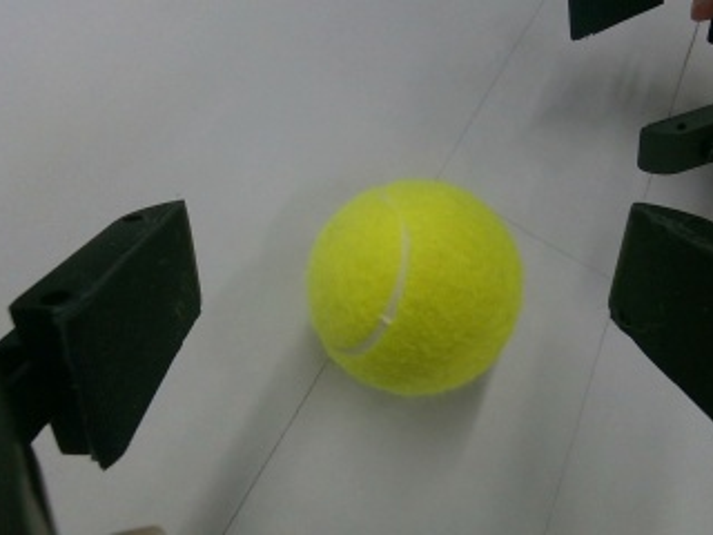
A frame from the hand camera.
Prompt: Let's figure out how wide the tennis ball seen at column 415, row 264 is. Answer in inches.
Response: Roughly 2.4 in.

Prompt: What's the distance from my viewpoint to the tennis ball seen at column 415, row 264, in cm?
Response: Roughly 12.3 cm.

